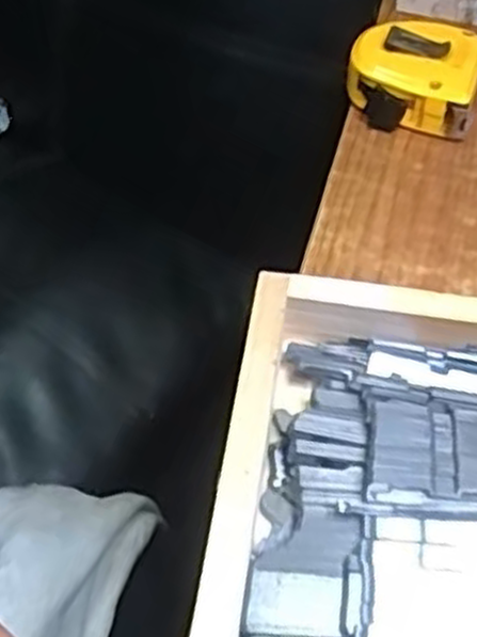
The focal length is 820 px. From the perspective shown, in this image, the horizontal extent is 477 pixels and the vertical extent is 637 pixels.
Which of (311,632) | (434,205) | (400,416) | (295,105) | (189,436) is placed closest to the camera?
(311,632)

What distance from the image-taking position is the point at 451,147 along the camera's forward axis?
41.7 centimetres

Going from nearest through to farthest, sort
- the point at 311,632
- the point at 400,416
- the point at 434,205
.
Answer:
the point at 311,632, the point at 400,416, the point at 434,205

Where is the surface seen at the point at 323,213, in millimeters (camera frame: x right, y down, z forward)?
(40, -50, 382)

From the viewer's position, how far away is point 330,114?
31.37 inches

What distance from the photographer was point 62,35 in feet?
3.286

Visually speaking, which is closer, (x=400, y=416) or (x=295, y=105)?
(x=400, y=416)

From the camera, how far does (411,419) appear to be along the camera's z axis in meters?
0.281

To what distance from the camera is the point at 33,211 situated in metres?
0.925

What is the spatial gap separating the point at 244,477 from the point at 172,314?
56.8 cm

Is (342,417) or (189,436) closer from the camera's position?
(342,417)

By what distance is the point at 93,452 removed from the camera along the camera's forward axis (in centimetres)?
71.3

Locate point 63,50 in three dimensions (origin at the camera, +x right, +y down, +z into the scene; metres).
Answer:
(-0.228, -0.349, 1.015)

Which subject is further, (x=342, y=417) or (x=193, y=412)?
(x=193, y=412)

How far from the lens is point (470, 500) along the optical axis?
0.266m

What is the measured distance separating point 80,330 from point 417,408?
549 millimetres

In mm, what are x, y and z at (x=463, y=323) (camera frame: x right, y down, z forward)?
(81, 1, 305)

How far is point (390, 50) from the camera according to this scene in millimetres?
424

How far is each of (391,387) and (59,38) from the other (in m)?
0.860

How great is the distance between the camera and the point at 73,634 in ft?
1.465

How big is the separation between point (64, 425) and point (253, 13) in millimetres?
485

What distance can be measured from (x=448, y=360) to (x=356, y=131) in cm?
16.9

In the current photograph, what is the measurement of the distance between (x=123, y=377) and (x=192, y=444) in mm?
96
